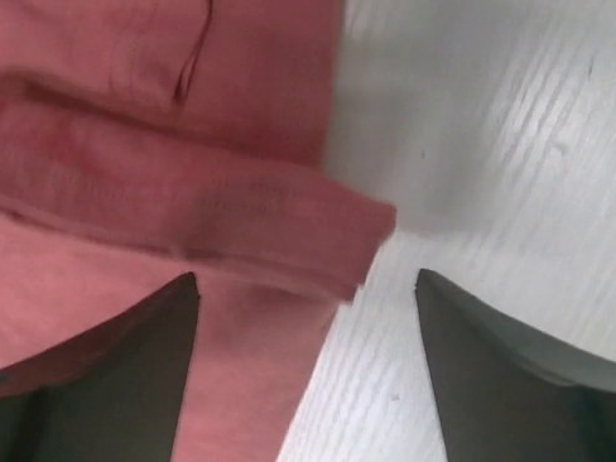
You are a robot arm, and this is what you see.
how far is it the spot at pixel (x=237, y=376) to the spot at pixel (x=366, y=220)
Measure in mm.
88
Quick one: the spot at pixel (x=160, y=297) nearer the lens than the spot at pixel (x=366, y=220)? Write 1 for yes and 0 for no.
1
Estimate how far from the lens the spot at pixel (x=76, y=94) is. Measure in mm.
157
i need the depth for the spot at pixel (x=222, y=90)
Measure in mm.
153
